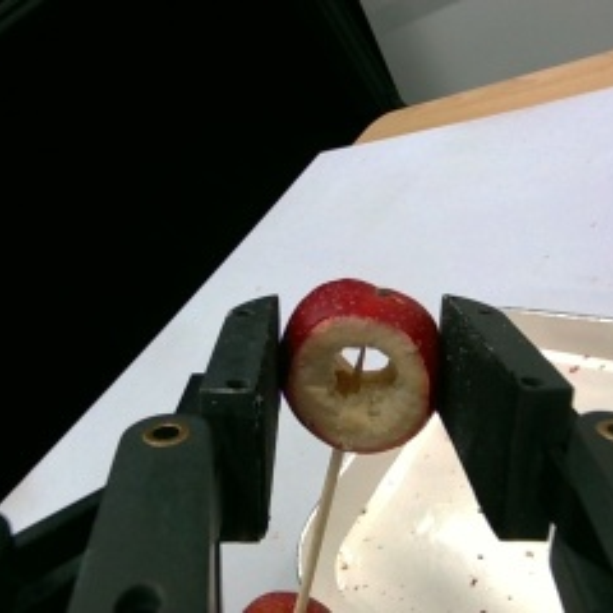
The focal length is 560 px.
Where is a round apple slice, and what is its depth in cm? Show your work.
Location: (361, 402)
Edge pixels: (287, 366), (435, 366)
Size in the image = 435 - 287 = 148 px
Physical size ~ 2.2 cm
Distance from the camera = focal length * physical size / size in the image = 560 * 2.2 / 148 = 8.3 cm
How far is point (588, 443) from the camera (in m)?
0.064
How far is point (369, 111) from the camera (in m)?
1.508
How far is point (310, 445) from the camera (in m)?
0.297
